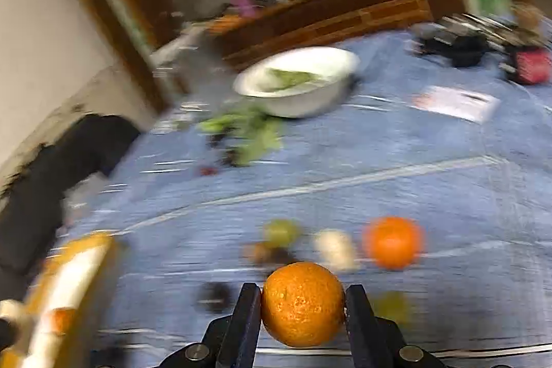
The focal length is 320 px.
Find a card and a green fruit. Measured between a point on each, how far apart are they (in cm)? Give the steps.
Card: at (474, 106), depth ≈ 28.2 cm
Green fruit: at (279, 232), depth ≈ 25.0 cm
Gap across the image ≈ 23.6 cm
Depth gap = 28.2 - 25.0 = 3.2 cm
Total distance = sqrt(gap across the image^2 + depth gap^2) = sqrt(23.6^2 + 3.2^2) = 23.8 cm
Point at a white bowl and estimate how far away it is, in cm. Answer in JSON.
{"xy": [334, 65], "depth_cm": 39.8}
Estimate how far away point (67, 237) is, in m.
0.47
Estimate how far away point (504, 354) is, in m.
0.13
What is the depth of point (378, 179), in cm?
25.1
